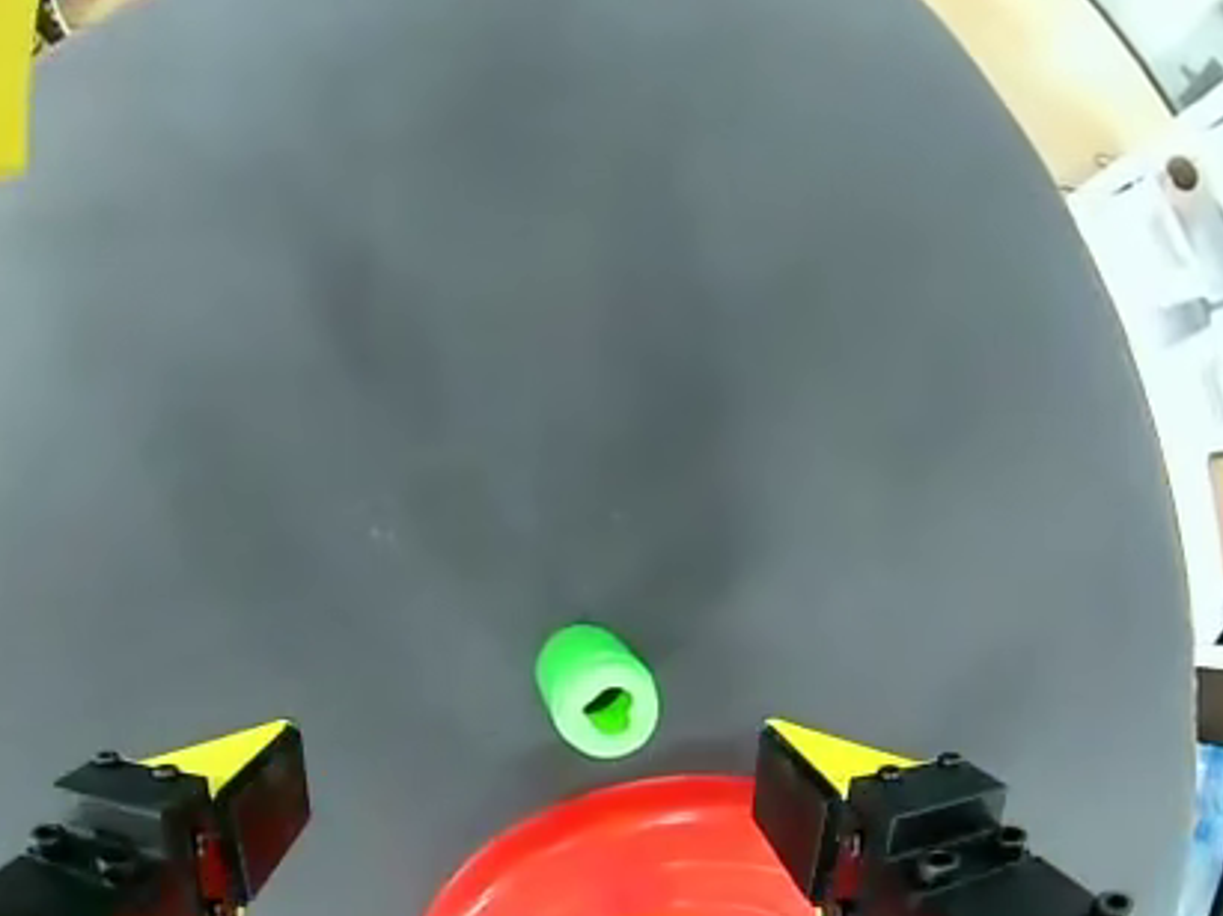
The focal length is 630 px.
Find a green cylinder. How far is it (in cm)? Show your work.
Pixel: (593, 682)
Edges: (552, 713), (646, 666)
Size in pixels = sqrt((646 - 552)^2 + (713 - 666)^2) = 105 px
Actual size: about 2.3 cm
Depth = focal length * actual size / size in pixels = 630 * 2.3 / 105 = 13.8 cm
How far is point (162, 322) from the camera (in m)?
0.187
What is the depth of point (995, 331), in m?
0.200
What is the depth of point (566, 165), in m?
0.198
